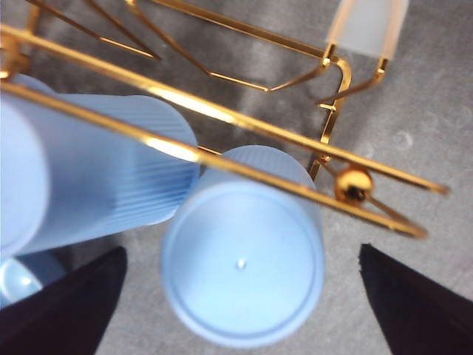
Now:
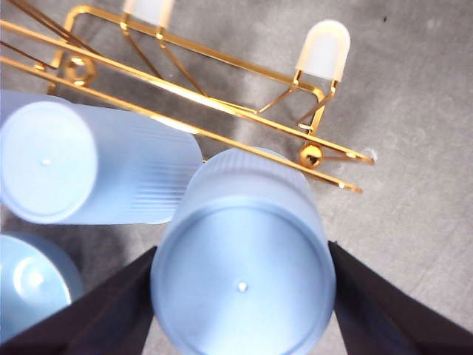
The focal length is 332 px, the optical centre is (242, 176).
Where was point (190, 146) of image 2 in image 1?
[183, 135]
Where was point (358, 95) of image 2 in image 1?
[392, 67]
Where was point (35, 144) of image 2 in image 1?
out of view
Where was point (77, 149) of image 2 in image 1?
[22, 162]
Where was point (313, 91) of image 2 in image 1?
[337, 62]
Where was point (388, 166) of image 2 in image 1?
[425, 153]
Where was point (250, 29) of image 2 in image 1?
out of view
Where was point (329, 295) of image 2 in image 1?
moved
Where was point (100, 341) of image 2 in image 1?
on the gripper
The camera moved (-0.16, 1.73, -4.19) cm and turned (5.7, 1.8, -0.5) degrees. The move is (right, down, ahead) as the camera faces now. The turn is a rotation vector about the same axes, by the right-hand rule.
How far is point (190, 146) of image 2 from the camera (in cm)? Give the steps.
Same point in image 1: (183, 135)
Lens distortion: small
Without the rotation = (183, 135) rotated by (-5.7, -1.8, 0.5) degrees = (173, 168)
Disparity in y = 168 - 146 = 22 px
Pixels from centre = 168 - 176 = -8 px
Depth = (focal length * move down - pixels from centre * move ahead) / disparity = (332 * 1.73 - (-8) * (-4.19)) / 22 = (574.36 - 33.52) / 22 = 540.84 / 22 = 24.6 cm
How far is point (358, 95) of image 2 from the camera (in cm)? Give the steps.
Same point in image 1: (392, 67)
Lens distortion: small
Without the rotation = (392, 67) rotated by (-5.7, -1.8, 0.5) degrees = (377, 105)
Disparity in x = 377 - 358 = 19 px
Pixels from centre = 377 - 242 = 135 px
Depth = (focal length * move right - pixels from centre * move ahead) / disparity = (332 * (-0.16) - 135 * (-4.19)) / 19 = (-53.12 - (-565.65)) / 19 = 512.53 / 19 = 27.0 cm
